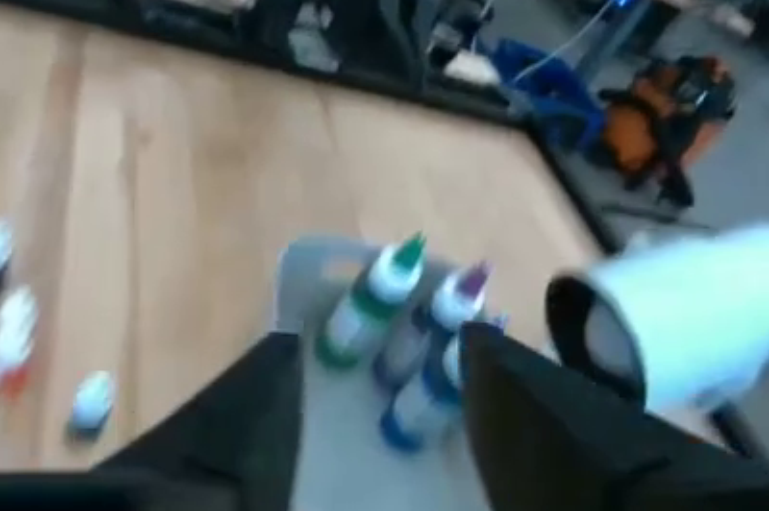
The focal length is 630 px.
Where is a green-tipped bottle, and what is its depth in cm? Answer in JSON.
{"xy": [350, 340], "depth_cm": 39.7}
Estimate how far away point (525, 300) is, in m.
0.558
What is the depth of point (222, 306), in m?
0.424
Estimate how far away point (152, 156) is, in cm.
50.0
